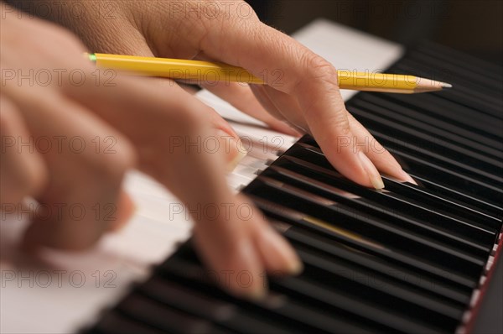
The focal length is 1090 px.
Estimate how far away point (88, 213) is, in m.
0.308
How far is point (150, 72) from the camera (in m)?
0.441
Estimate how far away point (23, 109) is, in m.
0.302
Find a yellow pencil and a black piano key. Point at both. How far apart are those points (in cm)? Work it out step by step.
Yellow pencil: at (245, 76), depth ≈ 47.7 cm
Black piano key: at (373, 230), depth ≈ 38.6 cm
Offset in the image plane ≈ 7.7 cm
Depth offset = 47.7 − 38.6 = 9.1 cm
Distance = √(offset in the image plane² + depth offset²) = √(7.7² + 9.1²) = 11.9 cm
